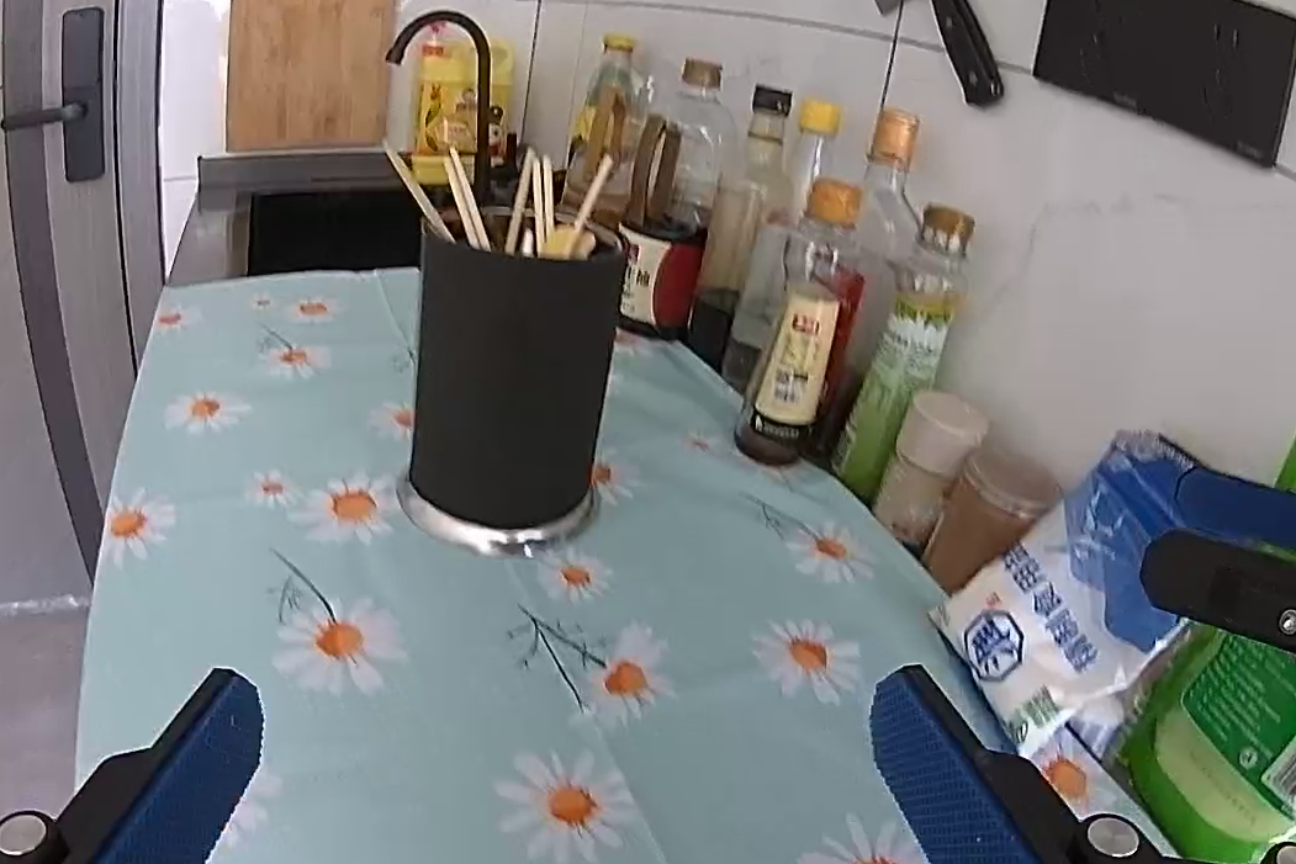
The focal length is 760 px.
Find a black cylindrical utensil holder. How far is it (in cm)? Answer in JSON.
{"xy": [516, 338], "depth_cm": 35.7}
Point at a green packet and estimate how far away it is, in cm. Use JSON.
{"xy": [1200, 727], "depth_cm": 27.1}
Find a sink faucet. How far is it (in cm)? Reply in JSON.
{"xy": [447, 15], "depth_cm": 88.9}
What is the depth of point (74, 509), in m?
1.270
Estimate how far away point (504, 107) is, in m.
1.111
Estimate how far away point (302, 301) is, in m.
0.675
